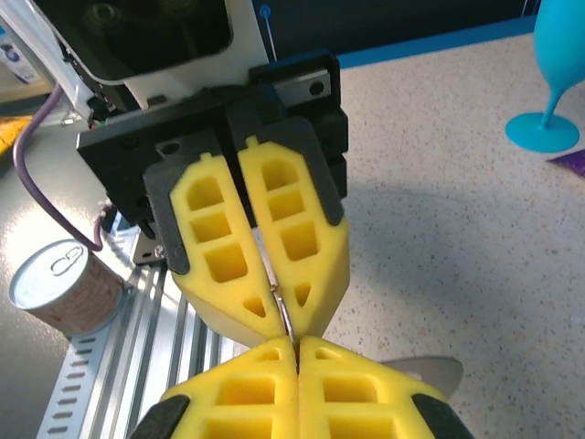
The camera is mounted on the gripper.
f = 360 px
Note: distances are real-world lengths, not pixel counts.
> How far from the spot at pixel (483,135) is the spot at pixel (558,199)?
A string stretched from the spot at pixel (558,199) to the spot at pixel (483,135) would measure 4.6 inches.
> What's the range from the camera to the spot at pixel (483,135)?
The spot at pixel (483,135) is at a depth of 16.9 inches.
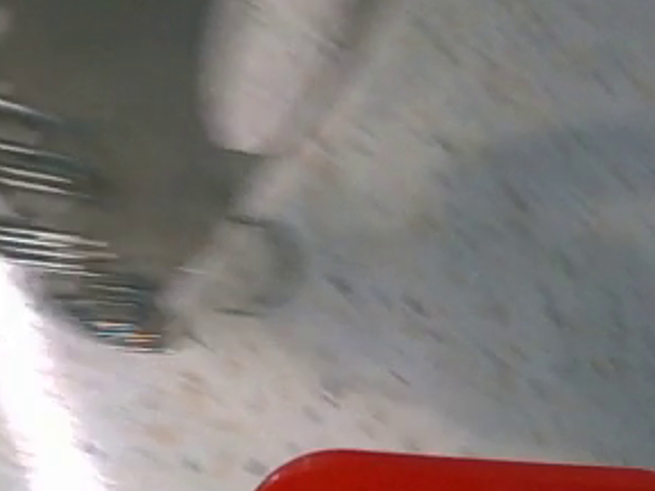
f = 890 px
> How far from the spot at pixel (447,10) is the spot at pixel (356,243)?
A string stretched from the spot at pixel (356,243) to the spot at pixel (447,10) would measure 2.3 inches.
> What's the range from the camera to the spot at pixel (352,157)?
The spot at pixel (352,157) is at a depth of 8.1 inches.
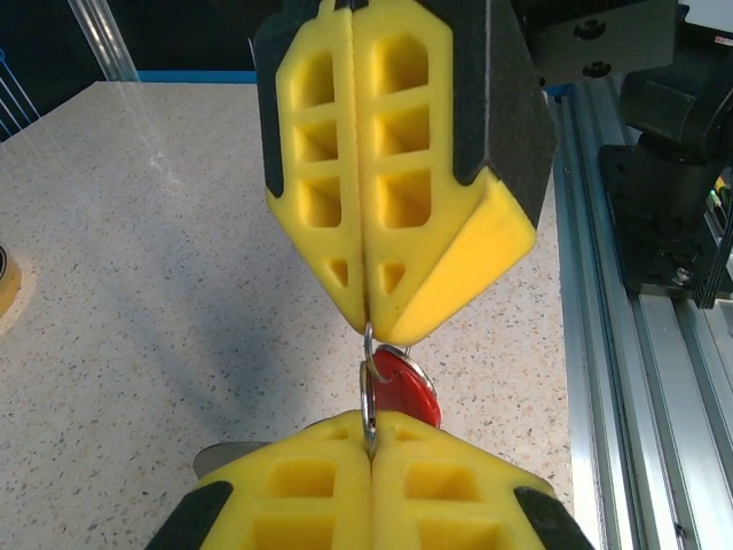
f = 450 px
> How far from the spot at pixel (196,147) is the spot at pixel (529,299)?
A string stretched from the spot at pixel (529,299) to the spot at pixel (196,147) would measure 16.8 inches.
> What's the range from the camera to the spot at pixel (188,132)?
The spot at pixel (188,132) is at a depth of 22.5 inches.
